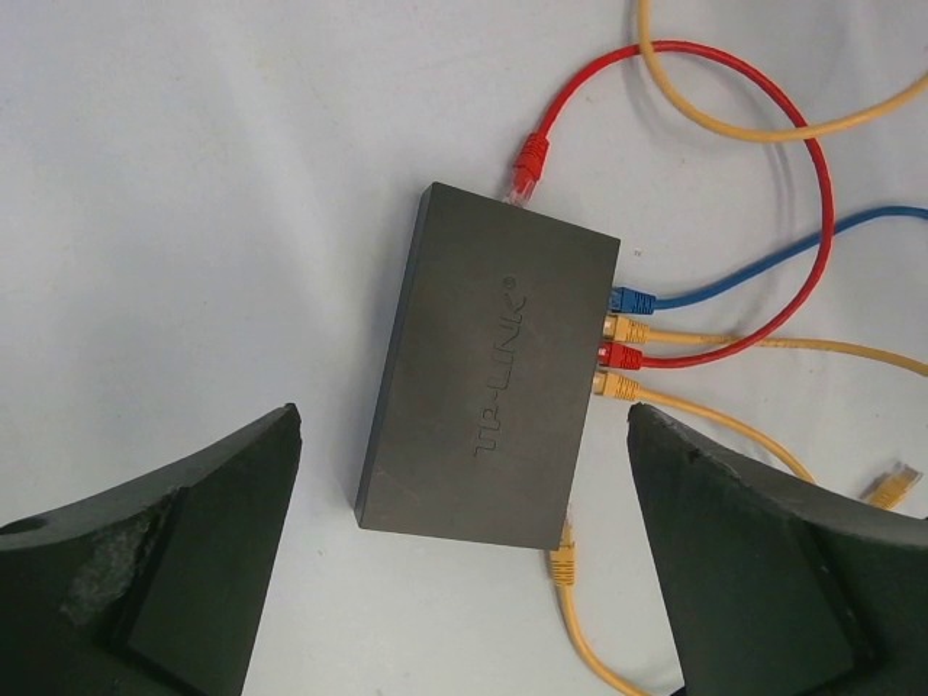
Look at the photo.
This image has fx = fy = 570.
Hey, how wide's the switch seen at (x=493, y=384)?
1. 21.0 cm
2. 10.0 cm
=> 2
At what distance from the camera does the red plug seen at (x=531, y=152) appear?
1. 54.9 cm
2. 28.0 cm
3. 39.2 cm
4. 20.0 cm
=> 2
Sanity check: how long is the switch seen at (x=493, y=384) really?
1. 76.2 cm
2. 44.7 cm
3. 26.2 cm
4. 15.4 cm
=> 4
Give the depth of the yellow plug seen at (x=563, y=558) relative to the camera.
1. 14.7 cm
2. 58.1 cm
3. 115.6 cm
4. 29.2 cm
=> 4
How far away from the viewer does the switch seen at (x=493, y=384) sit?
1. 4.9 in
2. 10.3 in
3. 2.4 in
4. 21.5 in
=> 2
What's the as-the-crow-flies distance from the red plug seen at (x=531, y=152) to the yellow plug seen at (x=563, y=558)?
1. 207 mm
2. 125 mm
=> 1
